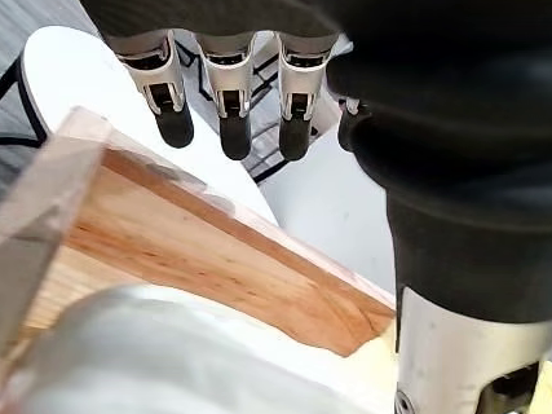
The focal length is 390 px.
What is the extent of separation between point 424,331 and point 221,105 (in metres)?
0.134

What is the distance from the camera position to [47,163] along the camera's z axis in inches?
4.85

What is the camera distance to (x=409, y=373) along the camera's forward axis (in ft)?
0.267

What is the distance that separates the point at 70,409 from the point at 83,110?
0.109m

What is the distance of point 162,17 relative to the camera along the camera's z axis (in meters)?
0.094

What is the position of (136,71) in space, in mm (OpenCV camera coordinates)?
(-48, -46, 140)

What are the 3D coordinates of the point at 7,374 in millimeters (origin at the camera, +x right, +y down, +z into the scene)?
(-68, 42, 95)

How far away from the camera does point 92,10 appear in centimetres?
9.7

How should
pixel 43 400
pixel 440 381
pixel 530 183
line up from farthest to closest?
pixel 43 400 → pixel 440 381 → pixel 530 183

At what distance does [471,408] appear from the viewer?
0.075 meters

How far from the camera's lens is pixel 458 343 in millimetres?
69

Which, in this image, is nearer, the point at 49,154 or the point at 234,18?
the point at 234,18

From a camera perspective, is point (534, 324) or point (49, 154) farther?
point (49, 154)

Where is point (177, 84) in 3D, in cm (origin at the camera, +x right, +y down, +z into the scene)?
(-3.7, -4.6, 15.5)

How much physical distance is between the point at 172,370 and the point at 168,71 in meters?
0.104

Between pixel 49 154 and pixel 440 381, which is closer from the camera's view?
pixel 440 381

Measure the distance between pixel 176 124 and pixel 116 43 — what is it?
0.159 feet

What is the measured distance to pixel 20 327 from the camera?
8.6cm

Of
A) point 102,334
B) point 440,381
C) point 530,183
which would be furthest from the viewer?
point 102,334

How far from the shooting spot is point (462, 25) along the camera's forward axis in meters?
0.048

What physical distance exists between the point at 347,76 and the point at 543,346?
5.9cm

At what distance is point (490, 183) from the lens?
0.054 metres
